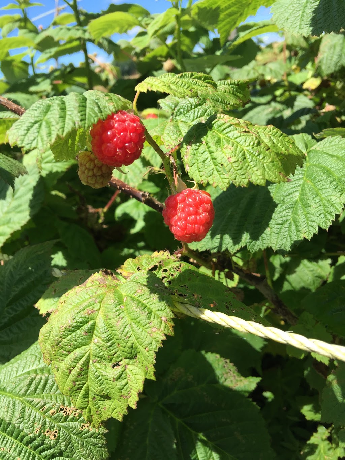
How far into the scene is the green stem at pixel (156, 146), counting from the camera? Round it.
Around 20cm.
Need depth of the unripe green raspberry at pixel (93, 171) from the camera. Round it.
Around 20cm.
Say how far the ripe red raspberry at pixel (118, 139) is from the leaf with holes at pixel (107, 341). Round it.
Around 7cm.
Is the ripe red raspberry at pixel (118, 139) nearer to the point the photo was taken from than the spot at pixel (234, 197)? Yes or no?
Yes.
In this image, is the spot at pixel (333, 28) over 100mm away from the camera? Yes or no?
Yes.
